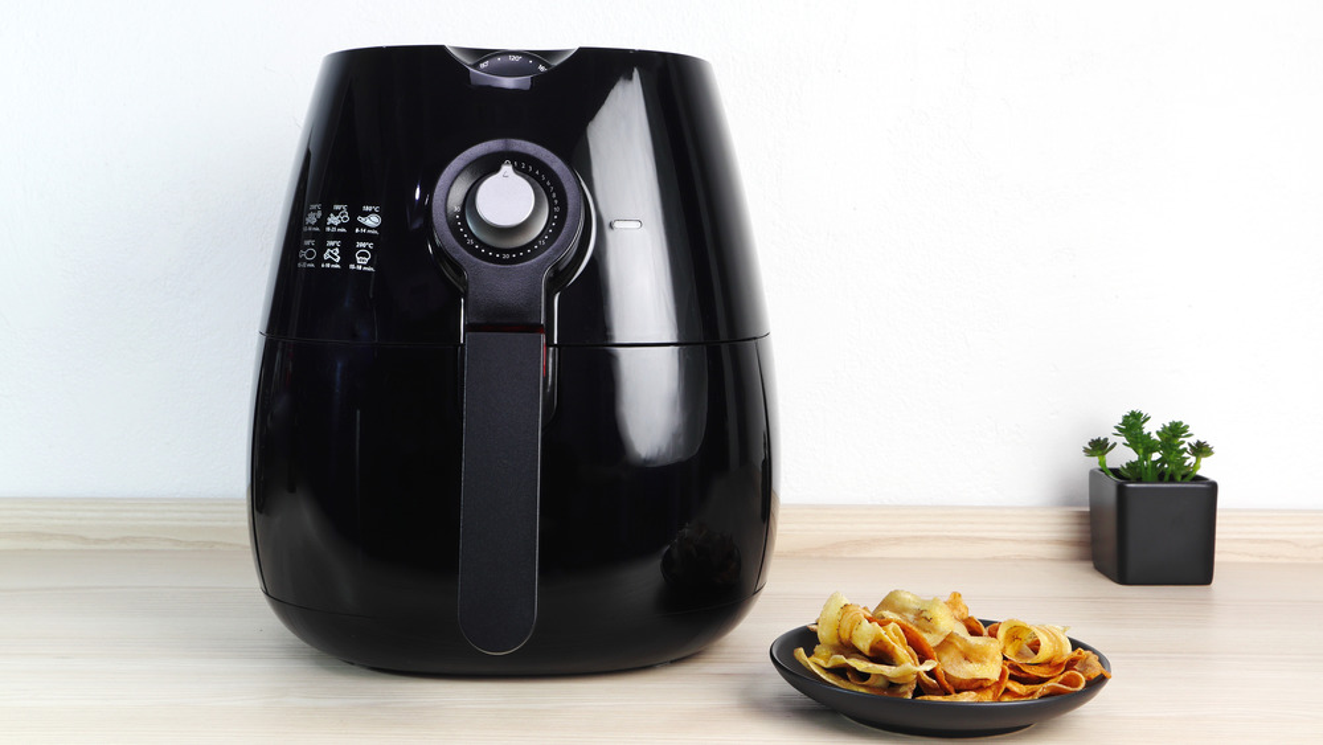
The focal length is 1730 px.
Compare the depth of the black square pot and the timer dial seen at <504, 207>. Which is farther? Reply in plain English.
The black square pot is farther.

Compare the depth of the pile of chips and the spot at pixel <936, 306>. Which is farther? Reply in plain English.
The spot at pixel <936, 306> is farther.

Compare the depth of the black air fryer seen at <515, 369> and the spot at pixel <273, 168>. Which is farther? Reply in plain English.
The spot at pixel <273, 168> is farther.

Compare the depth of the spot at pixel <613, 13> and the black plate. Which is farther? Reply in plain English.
The spot at pixel <613, 13> is farther.

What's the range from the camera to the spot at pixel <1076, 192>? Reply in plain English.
1.168m or so.

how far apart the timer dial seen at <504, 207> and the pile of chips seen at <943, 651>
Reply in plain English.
Roughly 0.297m in a straight line.

